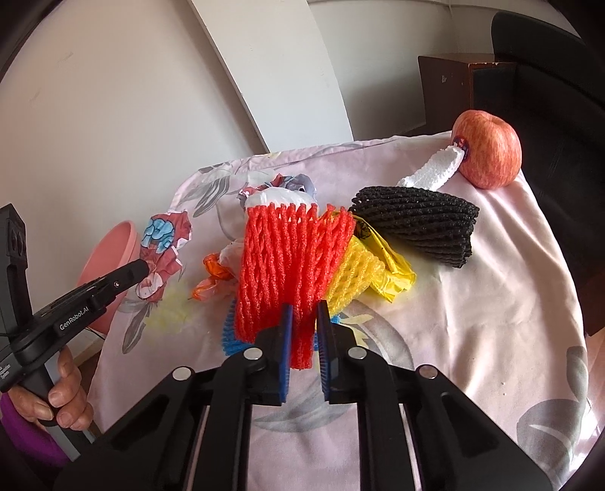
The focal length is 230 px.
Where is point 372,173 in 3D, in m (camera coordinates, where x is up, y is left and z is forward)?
(0.086, -0.077, 0.247)

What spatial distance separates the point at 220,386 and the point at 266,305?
0.073 m

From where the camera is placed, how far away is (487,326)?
116 mm

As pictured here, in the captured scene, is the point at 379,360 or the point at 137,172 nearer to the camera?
the point at 379,360

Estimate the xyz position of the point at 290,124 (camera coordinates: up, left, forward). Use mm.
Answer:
(354, 41, 595)

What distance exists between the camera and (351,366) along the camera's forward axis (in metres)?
0.074

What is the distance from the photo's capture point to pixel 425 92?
52.4cm

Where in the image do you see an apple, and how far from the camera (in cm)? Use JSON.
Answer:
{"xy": [488, 155], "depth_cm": 14.7}

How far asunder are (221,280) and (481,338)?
0.662 ft

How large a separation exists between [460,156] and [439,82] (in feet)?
1.774

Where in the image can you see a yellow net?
(374, 272)

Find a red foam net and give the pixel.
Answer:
(287,257)

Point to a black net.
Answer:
[420, 223]

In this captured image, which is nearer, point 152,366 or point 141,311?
point 152,366

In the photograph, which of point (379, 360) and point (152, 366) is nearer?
point (379, 360)

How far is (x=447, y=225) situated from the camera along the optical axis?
0.429 feet

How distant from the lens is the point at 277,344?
8.7 centimetres

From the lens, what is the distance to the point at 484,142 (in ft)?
0.472

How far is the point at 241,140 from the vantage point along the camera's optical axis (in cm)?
67.3

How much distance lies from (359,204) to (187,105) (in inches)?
25.34

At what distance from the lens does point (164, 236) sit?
0.188m
